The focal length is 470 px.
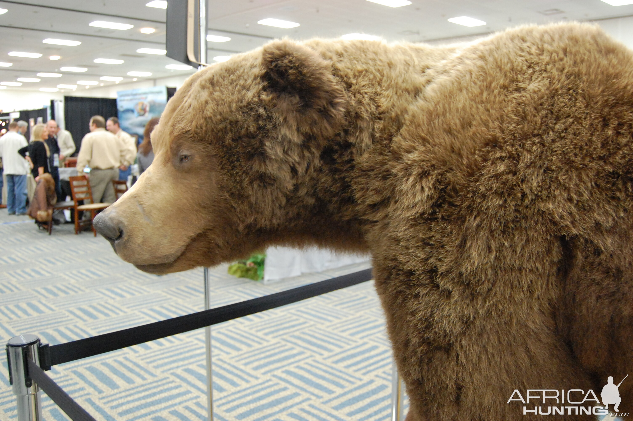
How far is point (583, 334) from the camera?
87cm

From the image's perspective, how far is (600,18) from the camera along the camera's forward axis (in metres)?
9.86

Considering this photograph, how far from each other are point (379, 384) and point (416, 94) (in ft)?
7.88

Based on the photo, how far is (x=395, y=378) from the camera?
7.16ft

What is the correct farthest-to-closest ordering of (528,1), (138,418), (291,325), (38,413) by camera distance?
(528,1) → (291,325) → (138,418) → (38,413)

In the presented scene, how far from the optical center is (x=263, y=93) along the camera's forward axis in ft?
3.44

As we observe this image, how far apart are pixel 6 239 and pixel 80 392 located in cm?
578

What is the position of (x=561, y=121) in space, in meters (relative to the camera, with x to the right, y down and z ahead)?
(0.46, -0.17, 0.88)

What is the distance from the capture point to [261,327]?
12.9 ft

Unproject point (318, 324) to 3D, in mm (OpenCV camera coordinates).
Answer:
(15, 975, 4031)

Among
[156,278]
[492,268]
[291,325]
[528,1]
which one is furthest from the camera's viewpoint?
[528,1]

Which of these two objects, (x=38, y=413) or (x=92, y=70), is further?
(x=92, y=70)

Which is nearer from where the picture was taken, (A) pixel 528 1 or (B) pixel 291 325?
(B) pixel 291 325

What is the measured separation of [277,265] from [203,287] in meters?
0.91

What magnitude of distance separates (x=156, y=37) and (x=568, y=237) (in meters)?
14.2

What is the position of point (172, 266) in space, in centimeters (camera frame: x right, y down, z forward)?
(-35, 14, 115)

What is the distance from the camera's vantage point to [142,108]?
14516 millimetres

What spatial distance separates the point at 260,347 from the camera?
11.7 feet

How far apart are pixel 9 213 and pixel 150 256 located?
11.1 m

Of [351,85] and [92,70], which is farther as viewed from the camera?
[92,70]

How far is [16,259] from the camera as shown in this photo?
6148 mm

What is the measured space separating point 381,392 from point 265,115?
234cm

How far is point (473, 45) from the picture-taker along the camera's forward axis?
1056mm
